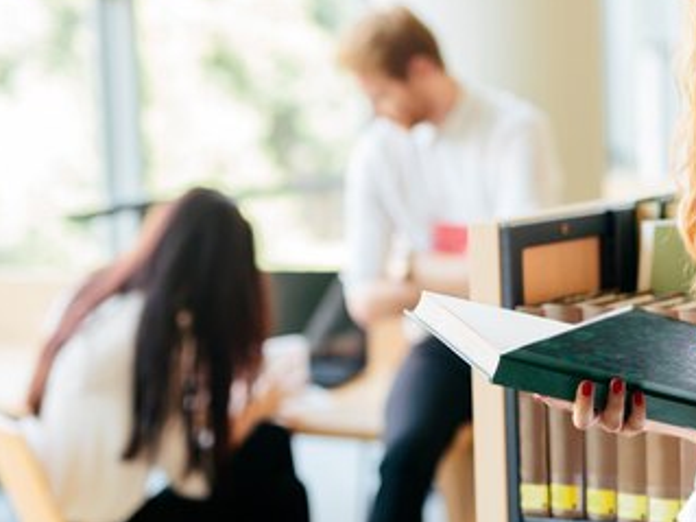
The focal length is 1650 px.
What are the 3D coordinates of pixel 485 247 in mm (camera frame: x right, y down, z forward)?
(184, -18, 2203)

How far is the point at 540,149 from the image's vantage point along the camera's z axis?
3825 mm

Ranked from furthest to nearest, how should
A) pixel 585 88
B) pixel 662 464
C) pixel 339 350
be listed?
pixel 585 88, pixel 339 350, pixel 662 464

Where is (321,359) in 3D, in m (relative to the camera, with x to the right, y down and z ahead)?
(-0.07, 0.25, 4.14)

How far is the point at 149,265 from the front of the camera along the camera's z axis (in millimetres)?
3366

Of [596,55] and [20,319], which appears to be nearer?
[20,319]

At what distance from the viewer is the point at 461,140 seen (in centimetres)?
389

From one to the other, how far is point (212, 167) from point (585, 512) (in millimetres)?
5108

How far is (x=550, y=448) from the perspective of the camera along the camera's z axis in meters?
2.21

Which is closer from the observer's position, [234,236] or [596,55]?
[234,236]

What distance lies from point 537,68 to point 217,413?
2.78 meters

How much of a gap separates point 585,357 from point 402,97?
97.2 inches

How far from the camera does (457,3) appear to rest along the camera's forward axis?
18.8ft

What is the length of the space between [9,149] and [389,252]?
9.45 feet

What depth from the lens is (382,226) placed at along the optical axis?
3.97 metres

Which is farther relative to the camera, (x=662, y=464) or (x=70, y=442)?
(x=70, y=442)

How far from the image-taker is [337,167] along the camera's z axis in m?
7.68

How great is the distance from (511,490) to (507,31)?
12.1ft

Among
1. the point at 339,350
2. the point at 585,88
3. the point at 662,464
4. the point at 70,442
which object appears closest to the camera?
the point at 662,464

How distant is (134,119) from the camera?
22.3ft

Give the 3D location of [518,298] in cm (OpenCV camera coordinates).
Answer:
(23, 5, 220)

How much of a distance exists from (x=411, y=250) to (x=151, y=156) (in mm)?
3213

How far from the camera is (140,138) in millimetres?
6849
